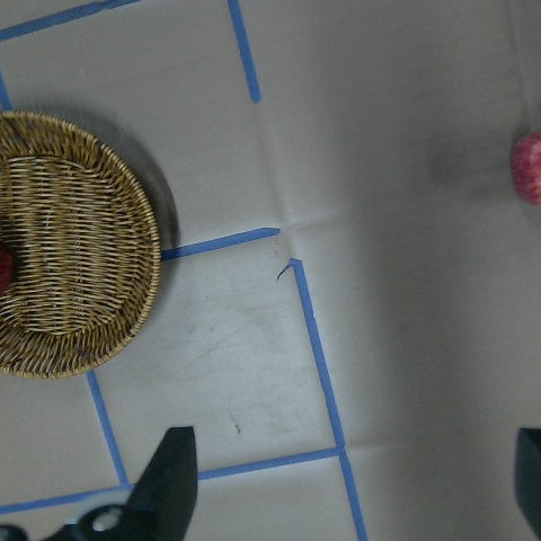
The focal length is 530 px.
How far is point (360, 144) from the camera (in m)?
0.49
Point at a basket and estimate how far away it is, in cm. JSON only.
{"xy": [26, 177], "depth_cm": 50.8}
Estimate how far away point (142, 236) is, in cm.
50.1
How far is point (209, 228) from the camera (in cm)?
51.2
